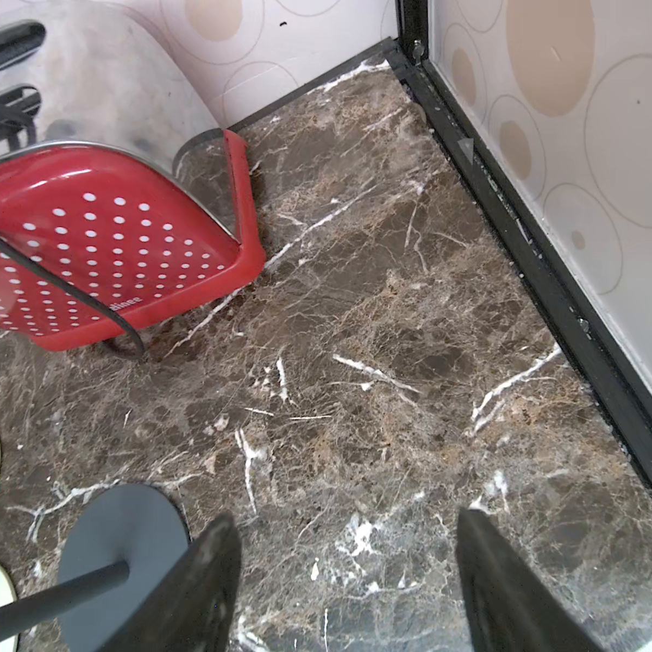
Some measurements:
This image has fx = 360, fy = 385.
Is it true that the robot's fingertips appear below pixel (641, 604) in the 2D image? No.
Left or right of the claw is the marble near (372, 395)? Confirmed: right.
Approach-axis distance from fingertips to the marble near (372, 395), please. Still 20.2 centimetres.
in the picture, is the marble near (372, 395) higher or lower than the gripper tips The marble near (372, 395) is higher in the picture.
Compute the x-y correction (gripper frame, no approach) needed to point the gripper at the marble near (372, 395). Move the gripper 2.0 centimetres right and 11.0 centimetres down.
